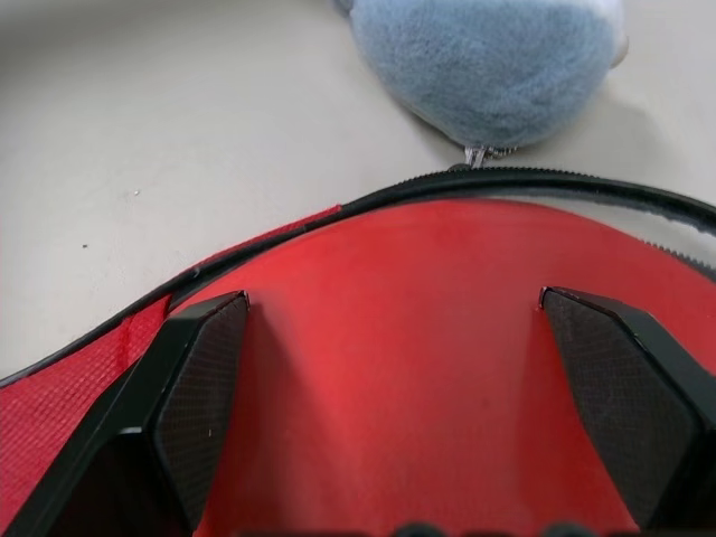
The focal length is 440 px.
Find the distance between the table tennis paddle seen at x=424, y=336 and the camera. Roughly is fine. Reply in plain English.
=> The table tennis paddle seen at x=424, y=336 appears at a camera distance of 10 cm.
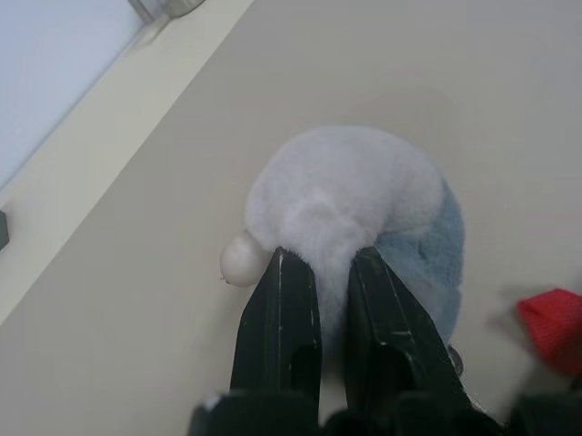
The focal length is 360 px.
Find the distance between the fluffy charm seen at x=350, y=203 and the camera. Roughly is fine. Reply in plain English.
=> The fluffy charm seen at x=350, y=203 appears at a camera distance of 8 cm.
